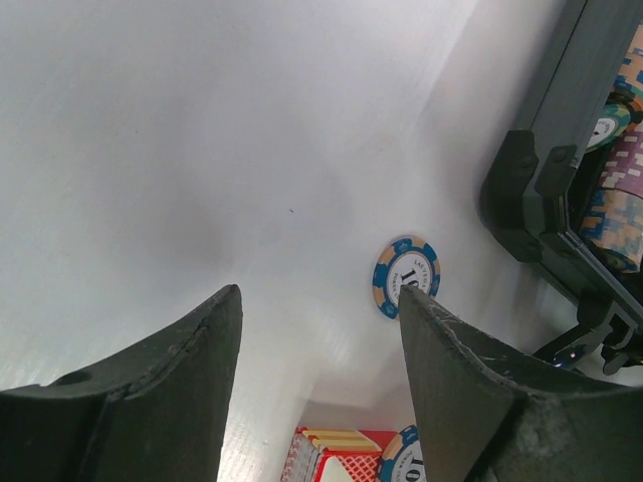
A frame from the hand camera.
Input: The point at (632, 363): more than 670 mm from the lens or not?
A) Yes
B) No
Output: B) No
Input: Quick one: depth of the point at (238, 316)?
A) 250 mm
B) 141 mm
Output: B) 141 mm
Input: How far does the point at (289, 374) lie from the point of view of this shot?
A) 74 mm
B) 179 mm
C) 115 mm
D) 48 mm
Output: B) 179 mm
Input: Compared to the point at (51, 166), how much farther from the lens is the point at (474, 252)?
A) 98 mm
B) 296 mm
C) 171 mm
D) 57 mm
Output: A) 98 mm
